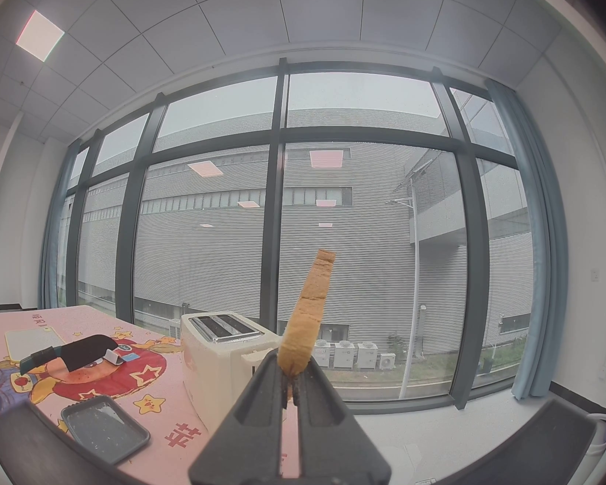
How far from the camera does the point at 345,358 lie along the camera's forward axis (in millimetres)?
1143

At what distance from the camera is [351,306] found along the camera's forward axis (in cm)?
118.1

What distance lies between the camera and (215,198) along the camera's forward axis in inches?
55.62

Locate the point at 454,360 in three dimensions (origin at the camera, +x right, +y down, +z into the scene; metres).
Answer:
(1.137, 0.842, 1.039)

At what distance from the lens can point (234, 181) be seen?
4.614ft

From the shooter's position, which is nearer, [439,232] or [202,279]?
[439,232]

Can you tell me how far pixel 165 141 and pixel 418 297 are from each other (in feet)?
8.699

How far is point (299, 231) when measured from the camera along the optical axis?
127.5 centimetres

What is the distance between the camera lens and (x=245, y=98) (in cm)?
149.3

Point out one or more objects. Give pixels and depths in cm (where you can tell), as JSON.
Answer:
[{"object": "bread", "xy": [307, 312]}, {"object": "toaster", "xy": [221, 353], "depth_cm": 20.6}]

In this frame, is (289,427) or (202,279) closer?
(289,427)

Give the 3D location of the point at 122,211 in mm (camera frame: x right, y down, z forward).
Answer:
(-1734, -328, 1385)

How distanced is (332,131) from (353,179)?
1.296 feet

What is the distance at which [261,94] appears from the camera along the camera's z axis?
1471mm

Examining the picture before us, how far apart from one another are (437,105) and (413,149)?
0.588m

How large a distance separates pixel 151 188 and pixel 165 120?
0.864 meters

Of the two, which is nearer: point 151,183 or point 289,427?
point 289,427

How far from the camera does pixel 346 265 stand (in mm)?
1216
